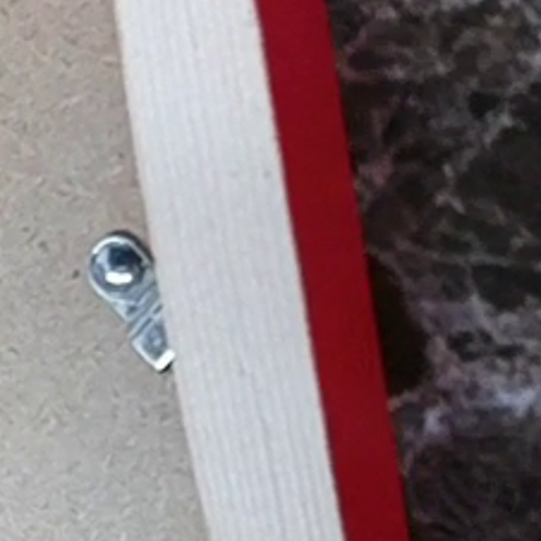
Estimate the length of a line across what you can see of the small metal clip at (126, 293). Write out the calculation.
Physical span ≈ 1.5 cm
Opposite edges: (112, 236), (142, 356)
Apparent span = √((142 − 112)² + (356 − 236)²) = 124 px
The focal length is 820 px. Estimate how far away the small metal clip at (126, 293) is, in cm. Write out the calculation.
Distance from the camera = focal length × physical span ÷ apparent span = 820 × 1.5 ÷ 124 = 9.9 cm
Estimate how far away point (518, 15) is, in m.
0.08
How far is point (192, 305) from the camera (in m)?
0.08
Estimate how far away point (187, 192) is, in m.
0.07
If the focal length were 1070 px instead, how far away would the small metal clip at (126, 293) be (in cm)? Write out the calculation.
Distance from the camera = focal length × physical span ÷ apparent span = 1070 × 1.5 ÷ 124 = 12.9 cm
